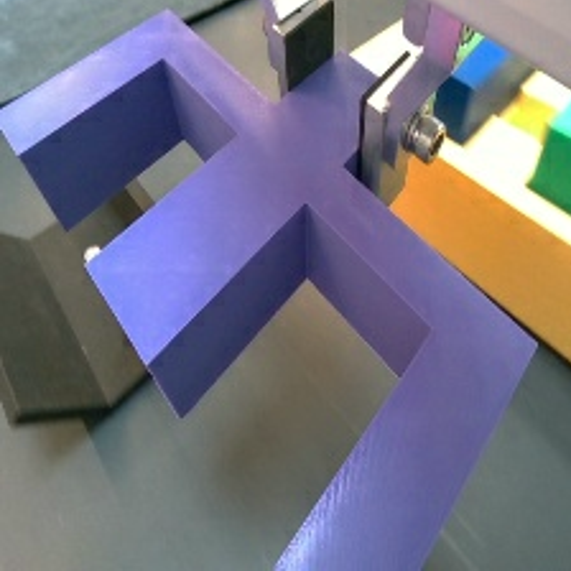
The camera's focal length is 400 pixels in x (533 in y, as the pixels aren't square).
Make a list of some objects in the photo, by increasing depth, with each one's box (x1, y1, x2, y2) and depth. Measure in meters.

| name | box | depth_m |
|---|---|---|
| black plastic part | [0, 138, 145, 423] | 0.198 |
| blue block | [436, 38, 533, 145] | 0.204 |

